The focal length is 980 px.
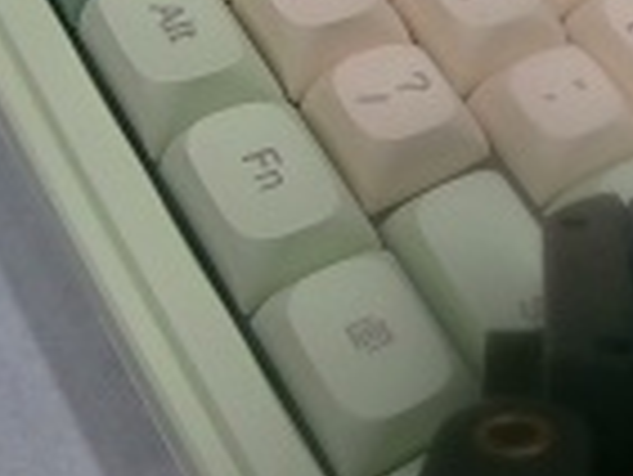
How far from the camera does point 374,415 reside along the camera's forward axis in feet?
0.329

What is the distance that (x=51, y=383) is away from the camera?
133 millimetres

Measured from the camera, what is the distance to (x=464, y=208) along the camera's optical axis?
0.365 feet

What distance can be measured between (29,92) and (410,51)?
47 millimetres

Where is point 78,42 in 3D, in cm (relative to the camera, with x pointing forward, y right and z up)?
(13.5, -2.9, 2.5)

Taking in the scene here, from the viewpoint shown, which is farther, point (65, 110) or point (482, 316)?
point (65, 110)

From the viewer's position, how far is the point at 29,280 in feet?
0.458

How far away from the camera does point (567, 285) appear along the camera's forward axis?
83 millimetres

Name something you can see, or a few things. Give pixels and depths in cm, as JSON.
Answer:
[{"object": "keyboard", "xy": [496, 56], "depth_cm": 12.3}]

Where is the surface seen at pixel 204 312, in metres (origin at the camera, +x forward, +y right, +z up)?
(0.114, -0.012, -0.008)

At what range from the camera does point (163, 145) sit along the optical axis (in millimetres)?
122

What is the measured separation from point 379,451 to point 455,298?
1.9 cm

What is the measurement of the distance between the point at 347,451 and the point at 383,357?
10 millimetres

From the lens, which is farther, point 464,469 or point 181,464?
point 181,464

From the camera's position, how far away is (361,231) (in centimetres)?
11.3

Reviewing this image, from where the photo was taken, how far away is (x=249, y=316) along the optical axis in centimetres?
11.4

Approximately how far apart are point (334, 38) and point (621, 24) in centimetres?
3.8
